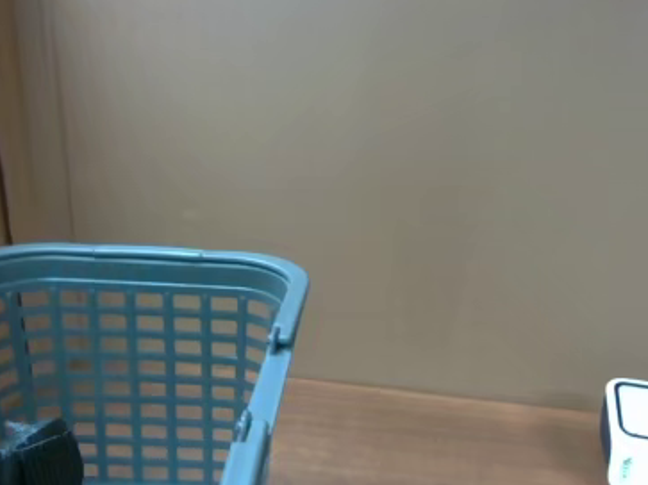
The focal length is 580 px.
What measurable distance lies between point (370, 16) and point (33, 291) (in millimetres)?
468

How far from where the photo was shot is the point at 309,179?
77.5 centimetres

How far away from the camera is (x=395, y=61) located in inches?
27.55

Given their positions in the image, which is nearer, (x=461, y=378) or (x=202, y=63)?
(x=202, y=63)

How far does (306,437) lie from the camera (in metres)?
0.74

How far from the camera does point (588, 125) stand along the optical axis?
0.67 m

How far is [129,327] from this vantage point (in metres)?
0.56

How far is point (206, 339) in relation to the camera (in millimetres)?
555

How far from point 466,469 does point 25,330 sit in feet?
1.63

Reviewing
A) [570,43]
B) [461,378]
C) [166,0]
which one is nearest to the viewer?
[570,43]

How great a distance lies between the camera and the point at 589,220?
0.70 meters

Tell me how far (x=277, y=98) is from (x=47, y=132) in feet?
1.03

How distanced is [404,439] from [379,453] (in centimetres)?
4.4

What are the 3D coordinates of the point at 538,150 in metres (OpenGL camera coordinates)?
(0.265, 0.114, -0.693)

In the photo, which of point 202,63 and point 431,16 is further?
point 202,63

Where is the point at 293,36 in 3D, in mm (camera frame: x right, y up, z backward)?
(-36, 253, -720)

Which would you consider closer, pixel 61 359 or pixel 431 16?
pixel 61 359

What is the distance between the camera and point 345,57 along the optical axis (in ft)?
2.34

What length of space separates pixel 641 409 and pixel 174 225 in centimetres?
65.9

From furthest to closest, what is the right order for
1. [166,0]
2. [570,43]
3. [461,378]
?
1. [461,378]
2. [166,0]
3. [570,43]

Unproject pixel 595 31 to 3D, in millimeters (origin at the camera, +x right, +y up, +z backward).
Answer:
(311, 243, -635)

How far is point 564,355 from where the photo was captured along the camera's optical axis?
77.2cm

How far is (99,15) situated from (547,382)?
0.78 m
